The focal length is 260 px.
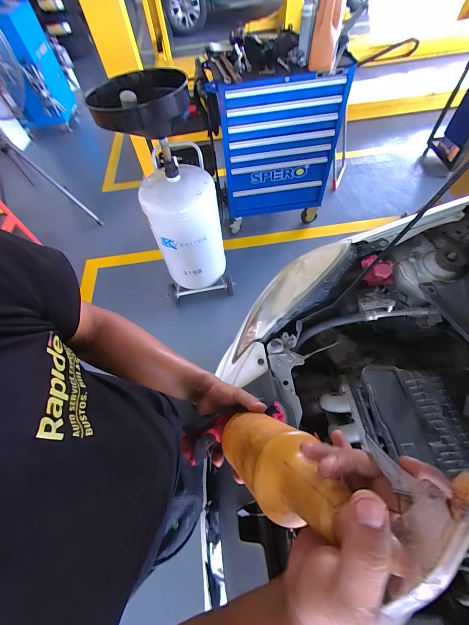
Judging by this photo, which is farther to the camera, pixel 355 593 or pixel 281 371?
pixel 281 371

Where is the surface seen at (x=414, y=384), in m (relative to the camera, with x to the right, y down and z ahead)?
(0.412, 0.166, 0.601)

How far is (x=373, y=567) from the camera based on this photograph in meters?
0.140

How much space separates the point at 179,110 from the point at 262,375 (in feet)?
3.556

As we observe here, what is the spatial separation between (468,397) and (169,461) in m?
1.145

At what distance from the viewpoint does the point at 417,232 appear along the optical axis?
2.421ft

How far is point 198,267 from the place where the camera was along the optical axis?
149.7cm

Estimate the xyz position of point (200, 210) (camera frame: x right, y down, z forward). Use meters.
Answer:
(-0.164, -0.493, 1.259)

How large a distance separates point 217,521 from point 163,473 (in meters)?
0.378

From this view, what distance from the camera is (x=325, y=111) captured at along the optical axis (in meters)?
1.300

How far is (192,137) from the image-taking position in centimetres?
147.5

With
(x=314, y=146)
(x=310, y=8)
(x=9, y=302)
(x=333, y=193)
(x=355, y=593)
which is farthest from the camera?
(x=333, y=193)

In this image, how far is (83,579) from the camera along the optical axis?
0.207 m

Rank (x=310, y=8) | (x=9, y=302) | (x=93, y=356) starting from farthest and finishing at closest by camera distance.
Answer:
(x=310, y=8), (x=93, y=356), (x=9, y=302)

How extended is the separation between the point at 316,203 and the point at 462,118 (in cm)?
78.3

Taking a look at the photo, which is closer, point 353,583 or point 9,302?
point 353,583

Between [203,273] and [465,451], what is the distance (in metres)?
1.308

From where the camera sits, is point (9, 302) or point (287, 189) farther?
point (287, 189)

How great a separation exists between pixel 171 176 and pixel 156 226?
0.762 ft

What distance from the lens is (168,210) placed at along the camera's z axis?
119.4 centimetres

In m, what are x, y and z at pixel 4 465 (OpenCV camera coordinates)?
(-0.158, 0.105, 0.180)

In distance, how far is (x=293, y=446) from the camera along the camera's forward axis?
25.8cm

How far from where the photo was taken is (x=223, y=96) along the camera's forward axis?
1249mm
